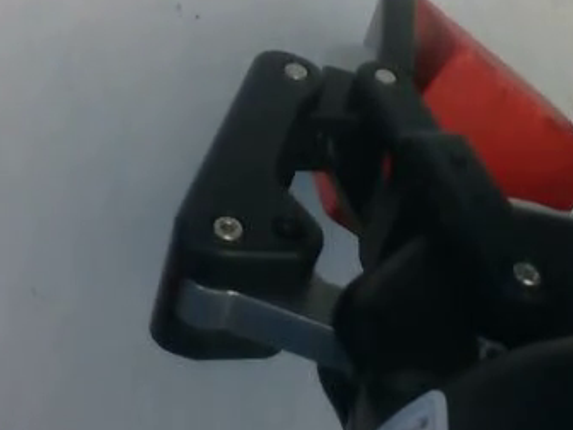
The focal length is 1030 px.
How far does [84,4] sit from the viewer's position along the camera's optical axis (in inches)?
13.04

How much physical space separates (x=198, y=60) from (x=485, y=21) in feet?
0.322

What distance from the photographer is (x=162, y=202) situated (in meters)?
0.366

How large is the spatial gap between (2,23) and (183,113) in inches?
2.44

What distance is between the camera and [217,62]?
34.5cm

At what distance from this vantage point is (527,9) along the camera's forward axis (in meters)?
0.351

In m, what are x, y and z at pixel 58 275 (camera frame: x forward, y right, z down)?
(0.374, -0.079, 0.021)

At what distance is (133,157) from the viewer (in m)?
0.357

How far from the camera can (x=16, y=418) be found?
1.312ft

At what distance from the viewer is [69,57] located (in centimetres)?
33.8

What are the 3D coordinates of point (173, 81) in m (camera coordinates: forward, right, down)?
(0.346, -0.037, -0.044)

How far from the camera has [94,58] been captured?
0.340 metres

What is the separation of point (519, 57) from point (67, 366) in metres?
0.199

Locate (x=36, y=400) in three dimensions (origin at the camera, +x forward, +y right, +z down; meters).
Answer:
(0.397, -0.092, 0.069)

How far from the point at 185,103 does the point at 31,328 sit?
102mm

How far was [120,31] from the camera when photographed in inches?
13.24
